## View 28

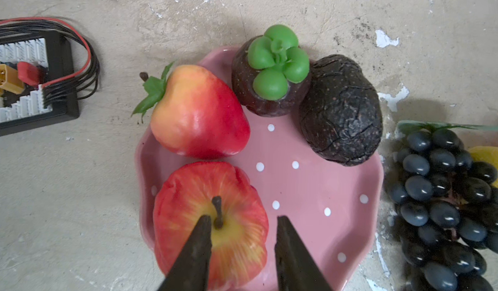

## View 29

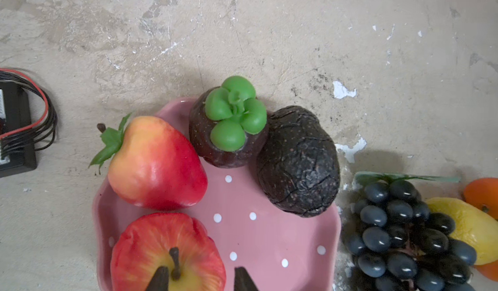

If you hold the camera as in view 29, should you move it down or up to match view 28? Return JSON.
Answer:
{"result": "down"}
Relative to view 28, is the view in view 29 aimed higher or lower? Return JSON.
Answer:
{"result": "higher"}
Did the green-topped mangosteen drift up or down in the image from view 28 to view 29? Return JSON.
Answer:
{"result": "down"}
